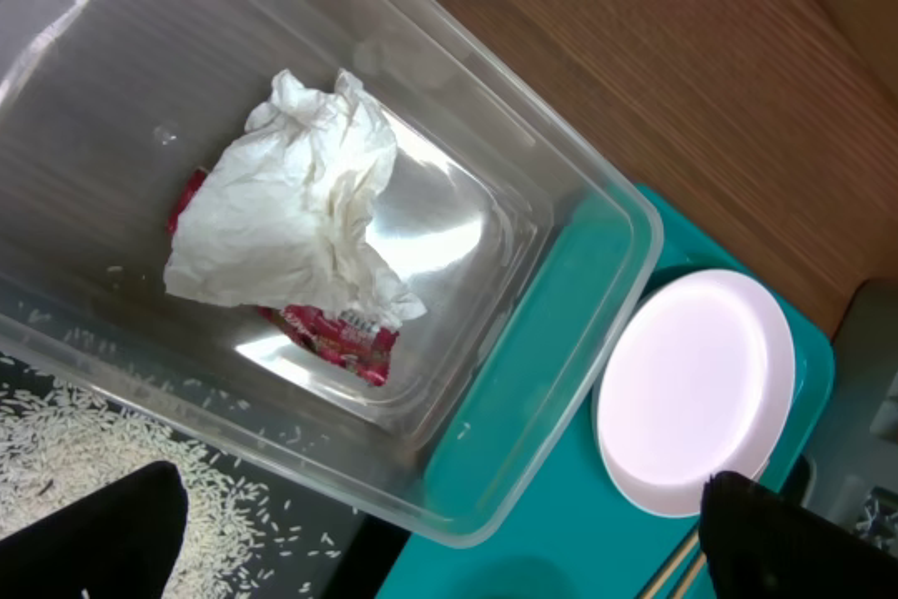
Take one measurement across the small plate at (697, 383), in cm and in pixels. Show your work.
Real size ≈ 18.9 cm
Opposite edges: (640, 506), (753, 279)
Size in pixels = sqrt((753 - 640)^2 + (506 - 279)^2) = 254 px
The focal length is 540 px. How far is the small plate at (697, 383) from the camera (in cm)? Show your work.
Depth = focal length * real size / size in pixels = 540 * 18.9 / 254 = 40.2 cm
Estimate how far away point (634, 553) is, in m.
0.422
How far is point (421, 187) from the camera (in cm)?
31.8
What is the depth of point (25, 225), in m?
0.257
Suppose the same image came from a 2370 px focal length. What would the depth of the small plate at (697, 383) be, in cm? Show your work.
Depth = focal length * real size / size in pixels = 2370 * 18.9 / 254 = 176.4 cm
